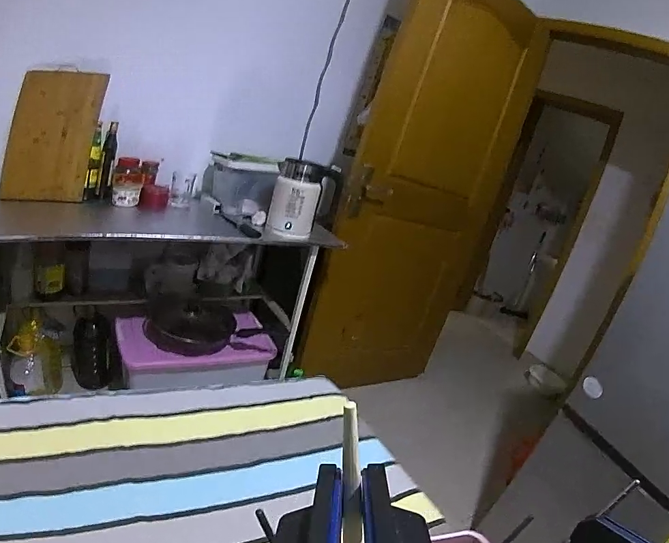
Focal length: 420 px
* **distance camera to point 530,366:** 8.8 ft
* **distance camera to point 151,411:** 1.5 ft
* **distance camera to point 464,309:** 11.1 ft
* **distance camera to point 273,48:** 4.7 ft
